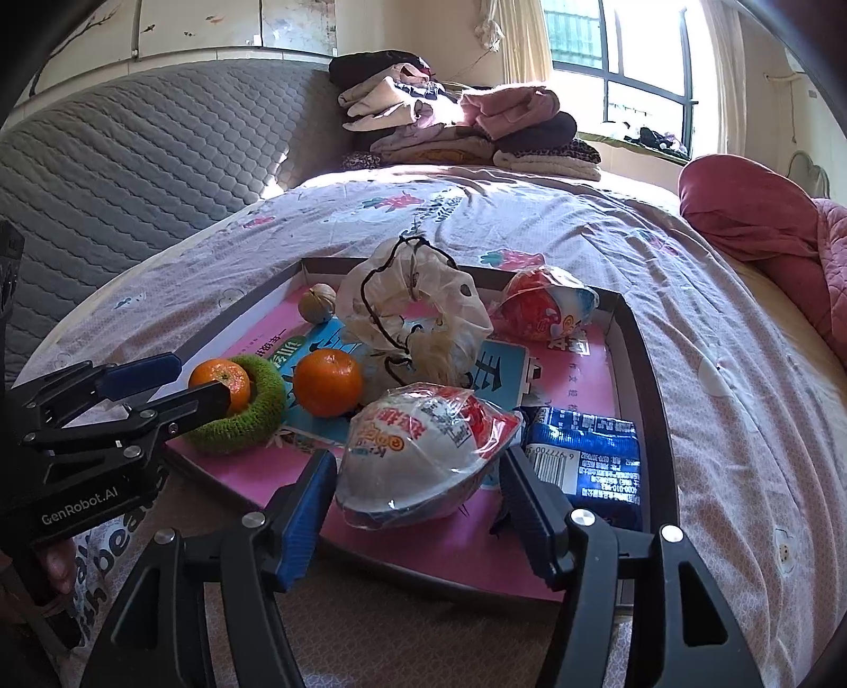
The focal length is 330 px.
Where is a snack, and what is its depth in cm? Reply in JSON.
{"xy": [422, 447], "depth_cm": 9.8}
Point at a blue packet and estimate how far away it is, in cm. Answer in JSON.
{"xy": [586, 454], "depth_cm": 11.5}
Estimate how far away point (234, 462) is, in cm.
15.1
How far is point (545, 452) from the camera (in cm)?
11.8
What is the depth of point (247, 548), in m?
0.062
